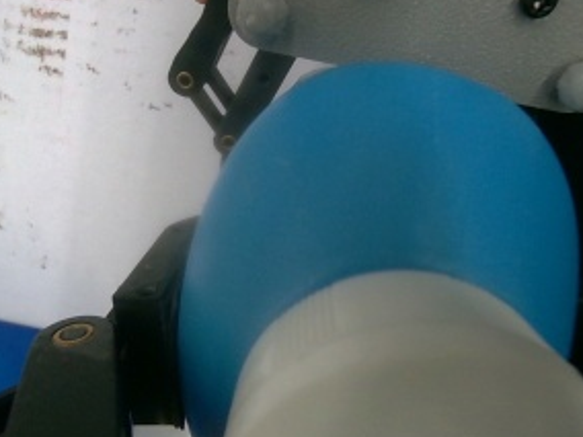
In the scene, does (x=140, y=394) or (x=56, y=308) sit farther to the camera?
(x=56, y=308)

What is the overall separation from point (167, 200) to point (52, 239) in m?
0.089

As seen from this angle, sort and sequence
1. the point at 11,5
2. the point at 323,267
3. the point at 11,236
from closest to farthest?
1. the point at 323,267
2. the point at 11,5
3. the point at 11,236

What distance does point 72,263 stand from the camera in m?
0.322

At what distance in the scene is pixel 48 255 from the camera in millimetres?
321

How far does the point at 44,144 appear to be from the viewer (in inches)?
11.73

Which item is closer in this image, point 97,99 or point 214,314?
point 214,314

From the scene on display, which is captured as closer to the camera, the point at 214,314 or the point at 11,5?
the point at 214,314

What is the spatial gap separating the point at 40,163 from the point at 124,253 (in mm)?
83

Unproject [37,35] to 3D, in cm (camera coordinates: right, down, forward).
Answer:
(-16.0, -11.5, 27.9)

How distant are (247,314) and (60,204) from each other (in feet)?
0.914

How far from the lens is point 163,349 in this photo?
0.089 meters

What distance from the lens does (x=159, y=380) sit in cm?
9.1

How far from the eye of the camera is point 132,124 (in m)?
0.294

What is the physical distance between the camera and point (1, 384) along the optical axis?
27.5 cm

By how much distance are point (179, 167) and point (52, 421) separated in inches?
9.84

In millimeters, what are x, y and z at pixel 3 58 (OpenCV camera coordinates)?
(-185, -102, 283)

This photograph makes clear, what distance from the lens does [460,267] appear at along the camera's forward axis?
7.1cm

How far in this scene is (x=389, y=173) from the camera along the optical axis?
0.249 ft

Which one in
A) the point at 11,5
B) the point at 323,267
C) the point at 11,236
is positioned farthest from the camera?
the point at 11,236

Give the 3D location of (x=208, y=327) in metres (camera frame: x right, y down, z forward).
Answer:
(-0.016, 0.020, 0.084)

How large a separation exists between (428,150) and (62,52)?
282 mm
